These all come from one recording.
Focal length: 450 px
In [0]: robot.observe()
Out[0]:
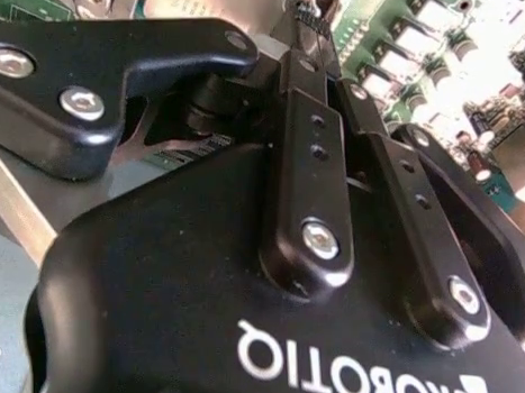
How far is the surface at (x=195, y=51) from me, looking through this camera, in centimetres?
approx. 9.4 centimetres
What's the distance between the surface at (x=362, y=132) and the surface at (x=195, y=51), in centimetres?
approx. 4.1 centimetres
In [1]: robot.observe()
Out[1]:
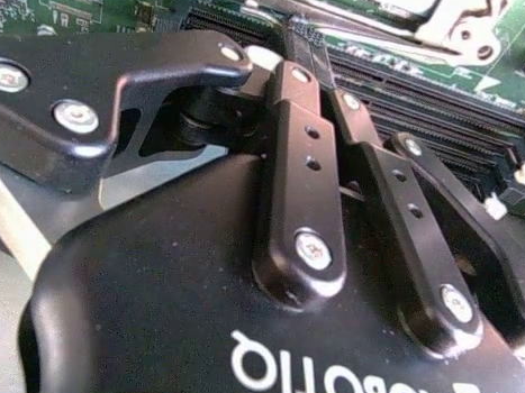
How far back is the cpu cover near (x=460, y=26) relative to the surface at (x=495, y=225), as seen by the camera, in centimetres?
approx. 4.0 centimetres
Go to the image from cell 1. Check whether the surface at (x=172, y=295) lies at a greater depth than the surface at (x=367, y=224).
no
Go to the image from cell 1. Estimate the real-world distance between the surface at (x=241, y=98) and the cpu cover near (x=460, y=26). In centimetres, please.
approx. 8.1 centimetres
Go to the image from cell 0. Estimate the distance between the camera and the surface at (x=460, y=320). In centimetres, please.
approx. 6.4 centimetres
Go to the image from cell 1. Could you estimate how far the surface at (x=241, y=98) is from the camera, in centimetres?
approx. 10.3 centimetres
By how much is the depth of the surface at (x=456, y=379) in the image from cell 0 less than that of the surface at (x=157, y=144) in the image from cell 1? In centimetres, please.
4.6 centimetres
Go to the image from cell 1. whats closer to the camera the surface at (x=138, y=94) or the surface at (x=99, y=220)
the surface at (x=99, y=220)
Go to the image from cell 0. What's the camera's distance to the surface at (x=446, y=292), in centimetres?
approx. 6.7 centimetres
